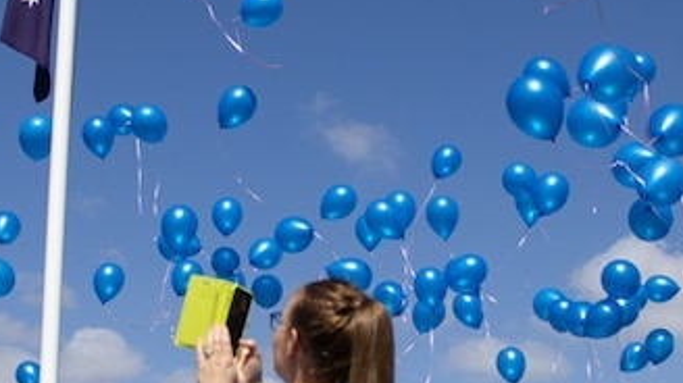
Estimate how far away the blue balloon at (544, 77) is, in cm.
969.5
